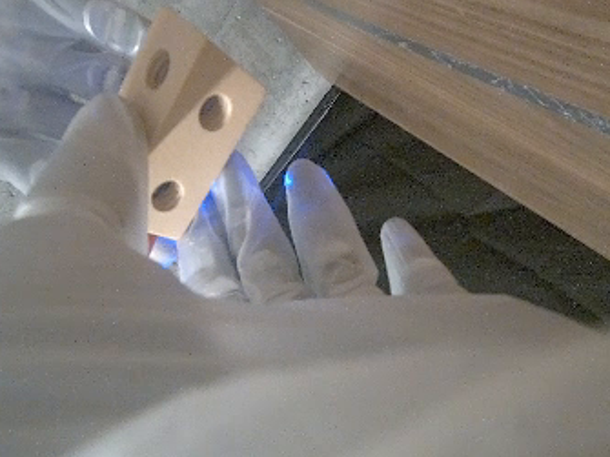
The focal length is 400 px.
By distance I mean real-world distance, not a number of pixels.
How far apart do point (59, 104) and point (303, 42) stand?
0.56m

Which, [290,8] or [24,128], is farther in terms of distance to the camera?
[290,8]

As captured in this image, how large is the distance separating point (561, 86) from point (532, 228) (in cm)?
29.4

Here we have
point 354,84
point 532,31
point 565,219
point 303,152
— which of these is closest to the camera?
point 532,31

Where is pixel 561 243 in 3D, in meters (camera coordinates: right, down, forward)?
(0.293, 0.018, 0.497)

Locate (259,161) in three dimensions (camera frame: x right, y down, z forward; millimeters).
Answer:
(-98, -125, 849)

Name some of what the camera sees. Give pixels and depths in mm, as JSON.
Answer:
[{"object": "block", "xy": [186, 122], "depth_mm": 113}]

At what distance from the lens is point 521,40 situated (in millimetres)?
258

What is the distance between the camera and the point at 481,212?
0.57 meters

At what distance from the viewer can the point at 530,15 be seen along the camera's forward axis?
23.4 centimetres

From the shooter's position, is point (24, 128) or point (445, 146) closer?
point (24, 128)

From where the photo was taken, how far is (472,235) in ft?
1.84

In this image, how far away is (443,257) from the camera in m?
0.58

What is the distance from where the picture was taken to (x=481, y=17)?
0.27m

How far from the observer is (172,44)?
0.368 ft

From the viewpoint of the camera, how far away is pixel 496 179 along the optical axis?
0.52 m

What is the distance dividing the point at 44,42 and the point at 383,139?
1.908ft

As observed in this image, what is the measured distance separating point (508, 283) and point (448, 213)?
0.397ft
